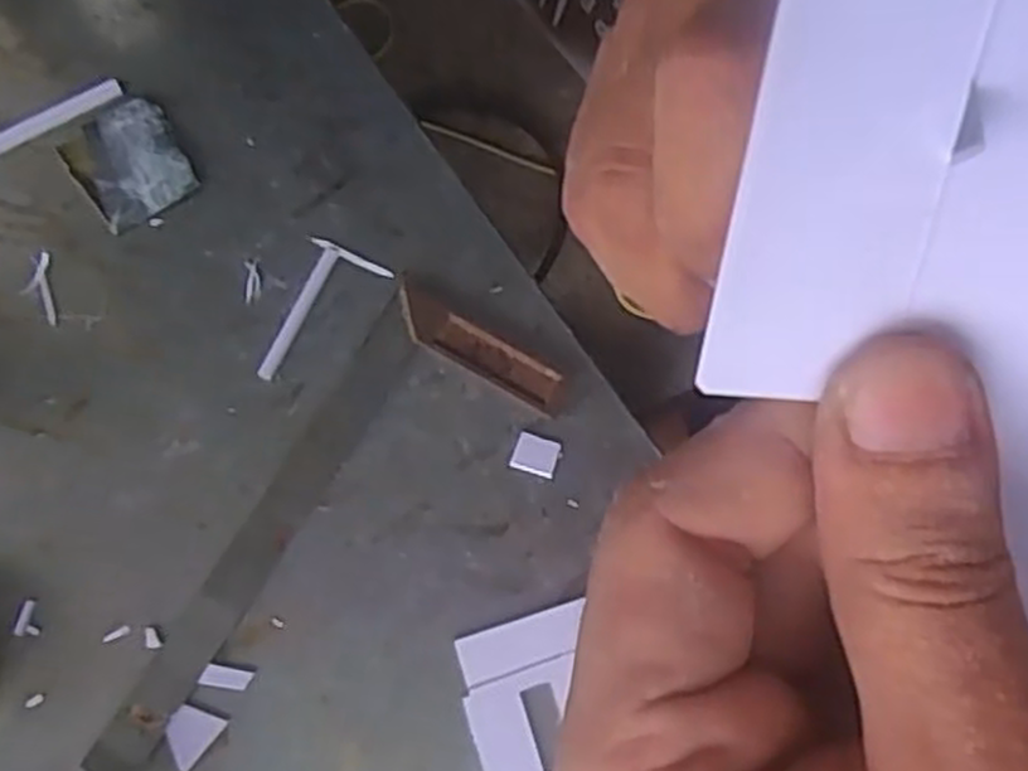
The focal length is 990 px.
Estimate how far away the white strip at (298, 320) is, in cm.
56.3
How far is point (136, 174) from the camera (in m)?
0.58
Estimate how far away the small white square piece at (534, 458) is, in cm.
54.0
